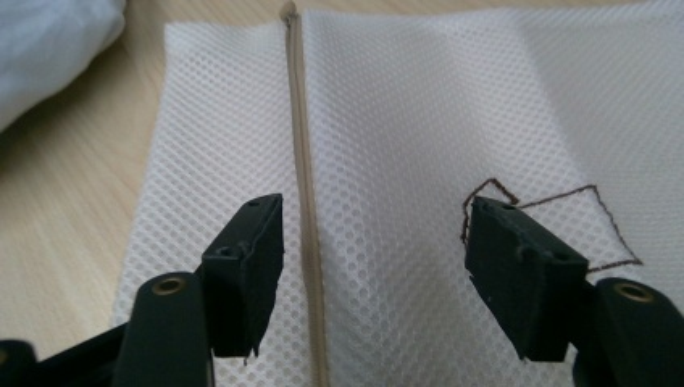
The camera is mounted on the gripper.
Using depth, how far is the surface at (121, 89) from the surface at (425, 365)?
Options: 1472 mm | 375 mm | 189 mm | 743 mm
189 mm
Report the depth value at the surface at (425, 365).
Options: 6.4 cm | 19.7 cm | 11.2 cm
11.2 cm
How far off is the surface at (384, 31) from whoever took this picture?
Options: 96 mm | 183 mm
183 mm
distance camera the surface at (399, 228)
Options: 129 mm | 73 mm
129 mm
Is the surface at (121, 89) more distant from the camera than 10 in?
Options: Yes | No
No
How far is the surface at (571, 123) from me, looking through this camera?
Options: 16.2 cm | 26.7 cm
16.2 cm
